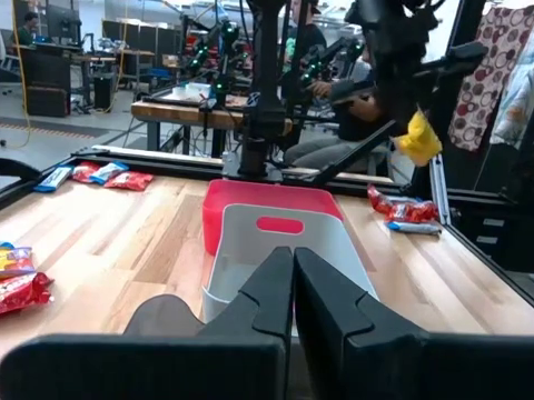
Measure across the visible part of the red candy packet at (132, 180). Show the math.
Real size ~ 6.9 cm
Edges: (112, 178), (148, 182)
Size in pixels = sqrt((148 - 112)**2 + (182 - 178)**2) = 36 px
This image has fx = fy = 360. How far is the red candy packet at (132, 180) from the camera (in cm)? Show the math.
Distance from the camera = focal length * real size / size in pixels = 360 * 6.9 / 36 = 69.0 cm
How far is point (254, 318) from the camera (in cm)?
6.4
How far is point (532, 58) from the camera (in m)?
2.51
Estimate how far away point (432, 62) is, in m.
0.42
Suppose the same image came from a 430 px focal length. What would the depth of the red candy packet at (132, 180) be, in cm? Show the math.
Distance from the camera = focal length * real size / size in pixels = 430 * 6.9 / 36 = 82.4 cm
